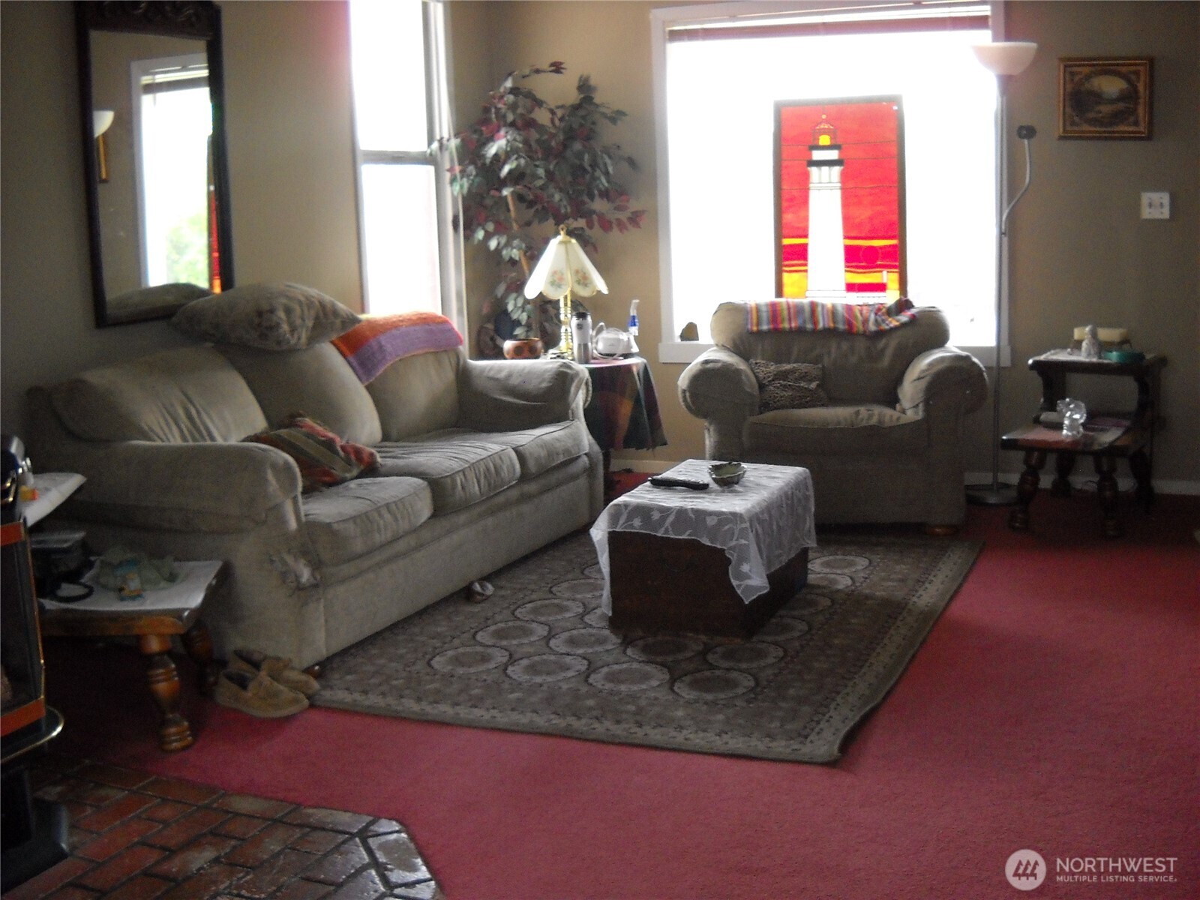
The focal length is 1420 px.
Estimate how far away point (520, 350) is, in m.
5.877
